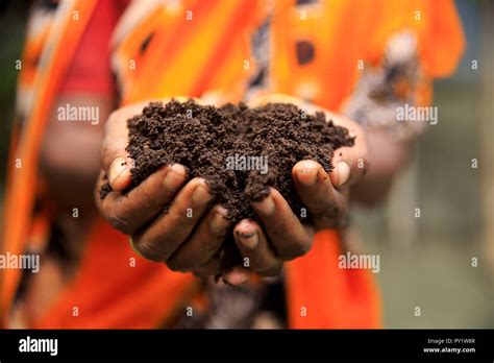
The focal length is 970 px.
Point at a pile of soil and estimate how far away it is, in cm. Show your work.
Position in the image: (229, 144)
Endpoints: (127, 146), (352, 144)
Apparent size = sqrt((352 - 127)^2 + (146 - 144)^2) = 225 px
True size: about 16.5 cm
Distance from the camera = focal length * true size / apparent size = 970 * 16.5 / 225 = 71.1 cm
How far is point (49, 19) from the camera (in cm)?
87.5
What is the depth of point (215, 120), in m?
0.728
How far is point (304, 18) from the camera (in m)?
0.875
